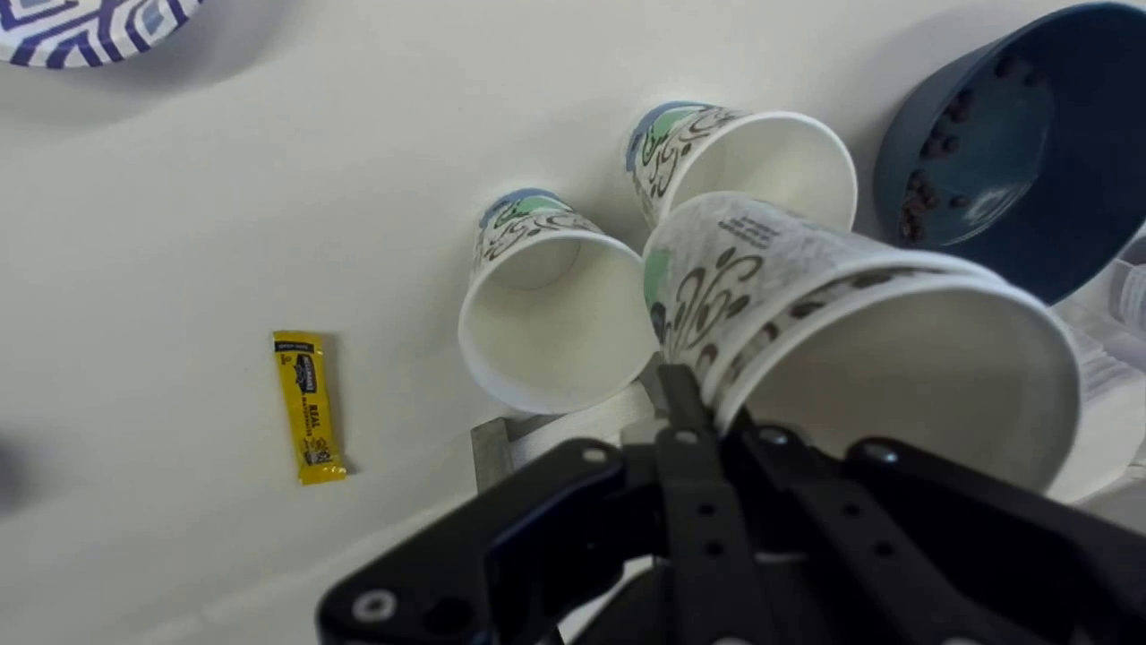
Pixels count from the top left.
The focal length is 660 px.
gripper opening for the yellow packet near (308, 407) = 1 in
